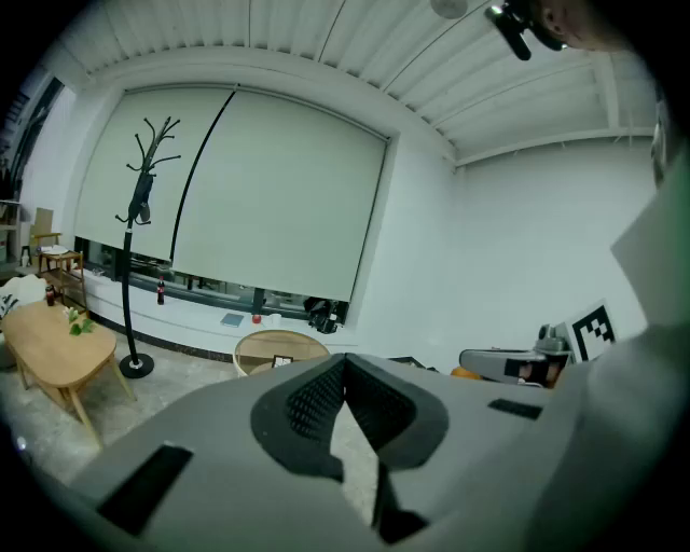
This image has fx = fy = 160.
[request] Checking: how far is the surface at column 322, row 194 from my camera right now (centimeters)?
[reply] 139.4 cm.
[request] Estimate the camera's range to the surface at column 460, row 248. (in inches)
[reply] 66.5 in.
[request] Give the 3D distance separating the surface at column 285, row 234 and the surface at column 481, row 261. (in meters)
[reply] 2.003 m.
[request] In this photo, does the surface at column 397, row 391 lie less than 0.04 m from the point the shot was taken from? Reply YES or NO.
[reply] NO.
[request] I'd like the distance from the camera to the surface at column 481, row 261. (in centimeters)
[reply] 145.9 cm.
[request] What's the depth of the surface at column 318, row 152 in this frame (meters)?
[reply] 1.304 m.
